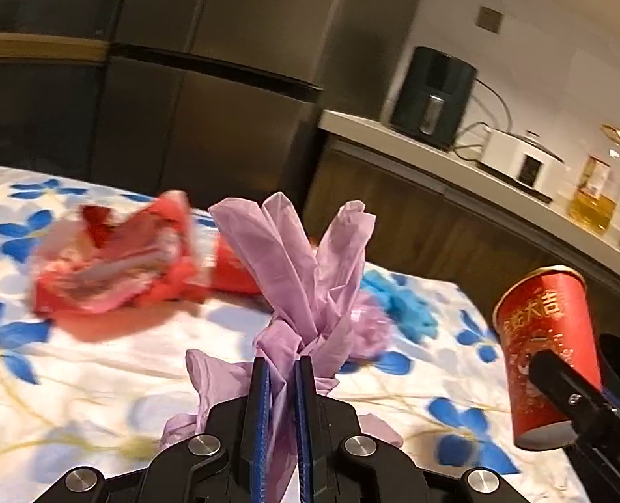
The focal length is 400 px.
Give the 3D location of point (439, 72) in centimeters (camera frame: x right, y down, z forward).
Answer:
(40.5, -55.6, 109.7)

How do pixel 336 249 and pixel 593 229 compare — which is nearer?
pixel 336 249

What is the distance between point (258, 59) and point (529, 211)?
0.71 m

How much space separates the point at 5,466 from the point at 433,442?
27.4 cm

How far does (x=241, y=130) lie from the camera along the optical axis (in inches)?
35.88

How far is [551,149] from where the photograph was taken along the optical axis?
1.21m

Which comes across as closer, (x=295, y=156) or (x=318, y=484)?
(x=318, y=484)

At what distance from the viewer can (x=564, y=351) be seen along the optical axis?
0.16 m

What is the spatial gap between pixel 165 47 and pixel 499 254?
1.01 meters

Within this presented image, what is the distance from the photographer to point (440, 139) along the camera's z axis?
1.15 metres

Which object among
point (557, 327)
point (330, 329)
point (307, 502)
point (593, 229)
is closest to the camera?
point (307, 502)

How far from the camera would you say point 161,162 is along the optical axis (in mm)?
1033

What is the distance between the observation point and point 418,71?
1118 mm

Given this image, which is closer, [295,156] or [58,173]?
[295,156]

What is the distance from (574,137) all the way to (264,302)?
4.489ft

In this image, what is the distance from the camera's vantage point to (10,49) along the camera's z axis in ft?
2.44

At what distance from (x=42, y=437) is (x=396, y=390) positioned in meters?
0.25

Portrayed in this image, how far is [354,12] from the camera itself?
2.731 feet

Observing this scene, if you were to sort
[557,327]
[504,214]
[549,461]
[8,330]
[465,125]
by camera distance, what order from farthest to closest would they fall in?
1. [465,125]
2. [504,214]
3. [549,461]
4. [8,330]
5. [557,327]

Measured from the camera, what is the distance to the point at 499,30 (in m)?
1.17

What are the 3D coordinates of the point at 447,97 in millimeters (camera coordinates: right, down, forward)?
(426, -473, 1105)

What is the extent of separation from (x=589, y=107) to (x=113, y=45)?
1.64 meters

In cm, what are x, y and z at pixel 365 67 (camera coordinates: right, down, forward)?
(16.7, -53.5, 105.8)
